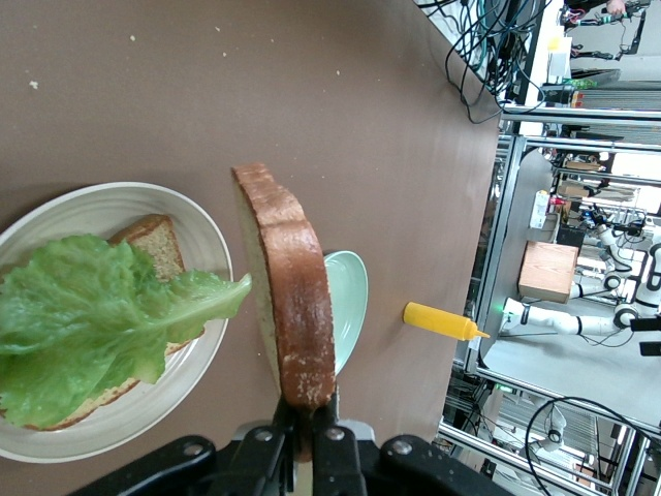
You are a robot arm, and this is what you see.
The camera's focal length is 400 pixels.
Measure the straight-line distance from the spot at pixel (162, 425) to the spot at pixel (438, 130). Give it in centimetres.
71.8 centimetres

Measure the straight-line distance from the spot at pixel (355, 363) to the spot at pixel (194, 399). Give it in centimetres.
37.3 centimetres

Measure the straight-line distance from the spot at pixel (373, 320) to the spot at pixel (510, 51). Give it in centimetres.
80.5 centimetres

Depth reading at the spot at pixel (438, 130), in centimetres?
82.3 centimetres

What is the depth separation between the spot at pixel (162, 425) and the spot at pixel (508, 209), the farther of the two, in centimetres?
155.5 centimetres

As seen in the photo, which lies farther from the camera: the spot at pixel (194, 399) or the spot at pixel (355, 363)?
the spot at pixel (355, 363)

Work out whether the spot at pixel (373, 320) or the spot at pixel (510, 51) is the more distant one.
the spot at pixel (510, 51)

